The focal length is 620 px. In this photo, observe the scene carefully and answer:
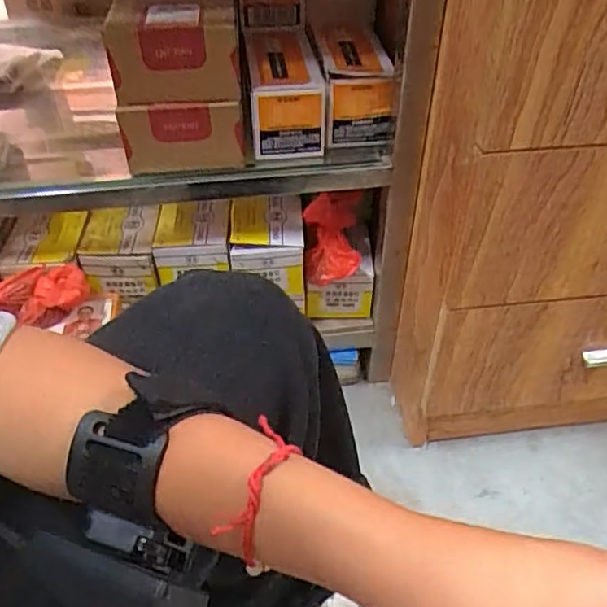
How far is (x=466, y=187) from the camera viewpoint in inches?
20.78

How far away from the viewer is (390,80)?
0.598 metres

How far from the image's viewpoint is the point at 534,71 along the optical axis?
0.428 meters

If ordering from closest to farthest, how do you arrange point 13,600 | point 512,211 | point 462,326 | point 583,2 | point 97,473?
point 97,473 < point 13,600 < point 583,2 < point 512,211 < point 462,326

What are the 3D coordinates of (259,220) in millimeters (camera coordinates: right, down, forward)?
(-47, -89, 665)

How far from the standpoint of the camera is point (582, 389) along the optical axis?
2.316ft

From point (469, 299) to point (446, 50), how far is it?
0.222 m

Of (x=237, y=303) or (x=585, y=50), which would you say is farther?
(x=585, y=50)

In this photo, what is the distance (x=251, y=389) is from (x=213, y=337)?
0.031m

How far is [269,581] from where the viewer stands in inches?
18.74

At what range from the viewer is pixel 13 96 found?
692 millimetres

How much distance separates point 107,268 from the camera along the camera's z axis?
0.660m

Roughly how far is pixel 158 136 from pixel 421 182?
256 mm

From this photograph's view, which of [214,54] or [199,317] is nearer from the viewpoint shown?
[199,317]

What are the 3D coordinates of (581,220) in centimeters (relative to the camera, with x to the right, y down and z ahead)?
(23.7, -7.1, 52.8)

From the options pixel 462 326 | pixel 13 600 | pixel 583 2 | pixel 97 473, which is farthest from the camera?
pixel 462 326

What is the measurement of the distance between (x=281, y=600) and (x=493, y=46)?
0.448 m

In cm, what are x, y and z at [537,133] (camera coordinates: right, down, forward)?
(17.6, -12.8, 46.5)

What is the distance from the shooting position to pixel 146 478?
216 mm

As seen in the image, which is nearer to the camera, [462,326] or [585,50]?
[585,50]

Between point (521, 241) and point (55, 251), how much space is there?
18.44 inches

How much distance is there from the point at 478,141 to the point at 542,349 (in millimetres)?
255

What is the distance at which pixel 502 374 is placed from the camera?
672mm
